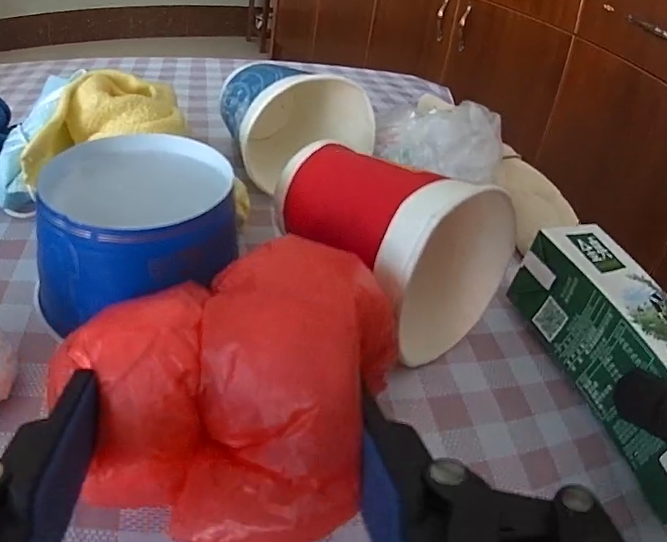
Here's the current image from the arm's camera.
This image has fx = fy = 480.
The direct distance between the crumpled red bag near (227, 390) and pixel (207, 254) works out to 6.3 centimetres.
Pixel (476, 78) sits 113.9 centimetres from the camera.
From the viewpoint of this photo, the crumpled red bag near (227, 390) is 9.2 centimetres away.
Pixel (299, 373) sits 9.3 centimetres from the camera.
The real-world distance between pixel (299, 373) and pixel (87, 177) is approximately 10.2 centimetres.
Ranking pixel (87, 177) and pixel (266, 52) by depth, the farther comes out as pixel (266, 52).
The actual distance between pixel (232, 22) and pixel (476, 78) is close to 181.3 centimetres.
